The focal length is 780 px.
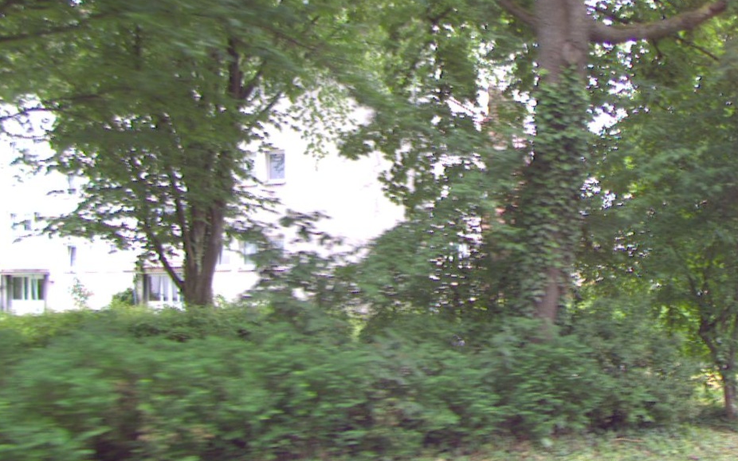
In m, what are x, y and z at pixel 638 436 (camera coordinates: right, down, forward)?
(2.61, 1.90, 7.30)

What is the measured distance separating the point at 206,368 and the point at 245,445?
2.51ft

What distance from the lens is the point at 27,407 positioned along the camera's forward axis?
16.7 feet

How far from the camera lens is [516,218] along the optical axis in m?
7.46

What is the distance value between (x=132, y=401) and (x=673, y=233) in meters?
6.30

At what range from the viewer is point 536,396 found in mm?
6753

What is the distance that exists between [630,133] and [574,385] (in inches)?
117

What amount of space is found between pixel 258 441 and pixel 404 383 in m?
1.25

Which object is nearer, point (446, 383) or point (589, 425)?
point (446, 383)

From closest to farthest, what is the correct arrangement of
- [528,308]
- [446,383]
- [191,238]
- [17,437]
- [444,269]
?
[17,437]
[446,383]
[528,308]
[444,269]
[191,238]

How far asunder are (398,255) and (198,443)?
312 cm

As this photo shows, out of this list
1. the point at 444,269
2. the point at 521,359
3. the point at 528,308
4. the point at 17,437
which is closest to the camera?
the point at 17,437

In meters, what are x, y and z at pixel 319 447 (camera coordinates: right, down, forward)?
(-0.37, 1.58, 5.82)

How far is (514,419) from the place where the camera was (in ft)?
22.8

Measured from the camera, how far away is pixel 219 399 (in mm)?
5895

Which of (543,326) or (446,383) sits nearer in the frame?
(446,383)

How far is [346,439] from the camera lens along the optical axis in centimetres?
601

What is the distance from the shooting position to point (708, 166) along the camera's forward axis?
9416 millimetres

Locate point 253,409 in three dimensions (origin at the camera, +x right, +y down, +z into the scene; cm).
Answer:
(-80, 120, 543)

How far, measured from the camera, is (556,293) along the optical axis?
24.6ft

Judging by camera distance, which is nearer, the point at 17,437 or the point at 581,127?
the point at 17,437

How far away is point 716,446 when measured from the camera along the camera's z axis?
7422mm

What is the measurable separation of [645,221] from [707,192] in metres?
0.74
